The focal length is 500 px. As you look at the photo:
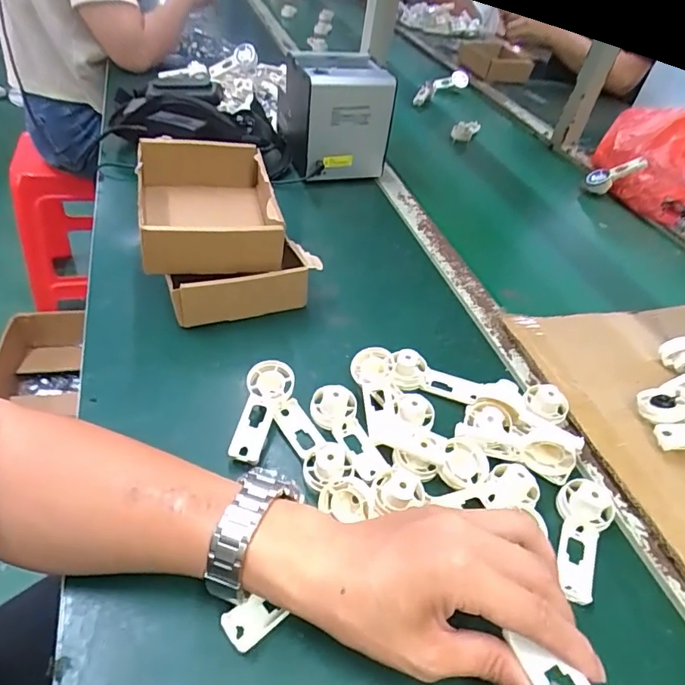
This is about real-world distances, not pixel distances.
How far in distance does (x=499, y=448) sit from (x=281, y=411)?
0.185 metres

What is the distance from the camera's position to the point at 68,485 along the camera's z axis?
0.297 meters

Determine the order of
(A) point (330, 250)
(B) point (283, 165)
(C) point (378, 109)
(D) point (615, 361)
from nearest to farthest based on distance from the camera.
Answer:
(D) point (615, 361), (A) point (330, 250), (C) point (378, 109), (B) point (283, 165)

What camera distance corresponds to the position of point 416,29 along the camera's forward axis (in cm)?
191.7

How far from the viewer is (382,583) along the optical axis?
0.835ft

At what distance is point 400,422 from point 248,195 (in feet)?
1.105

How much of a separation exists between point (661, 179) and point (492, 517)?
85.0cm

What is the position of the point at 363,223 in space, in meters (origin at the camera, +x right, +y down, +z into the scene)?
(0.028, -0.160, 0.666)

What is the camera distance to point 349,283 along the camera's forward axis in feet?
1.851

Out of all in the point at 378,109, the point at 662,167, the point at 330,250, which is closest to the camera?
the point at 330,250

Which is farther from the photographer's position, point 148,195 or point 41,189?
point 41,189

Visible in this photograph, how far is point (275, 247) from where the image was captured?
1.593 ft

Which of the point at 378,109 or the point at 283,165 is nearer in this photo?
the point at 378,109

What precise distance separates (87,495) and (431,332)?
35.7 cm

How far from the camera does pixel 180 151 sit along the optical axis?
0.551 meters

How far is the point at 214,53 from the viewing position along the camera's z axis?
104.1 cm

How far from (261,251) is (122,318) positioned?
0.536 ft

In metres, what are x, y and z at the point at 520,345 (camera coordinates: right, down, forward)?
(0.188, 0.004, 0.523)

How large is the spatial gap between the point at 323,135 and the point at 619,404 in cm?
51.7

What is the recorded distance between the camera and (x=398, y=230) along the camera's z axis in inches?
26.86

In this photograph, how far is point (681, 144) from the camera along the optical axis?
2.947ft

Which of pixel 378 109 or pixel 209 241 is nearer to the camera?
pixel 209 241

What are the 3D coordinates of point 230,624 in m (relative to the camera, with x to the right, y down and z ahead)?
(-0.068, 0.173, 0.304)
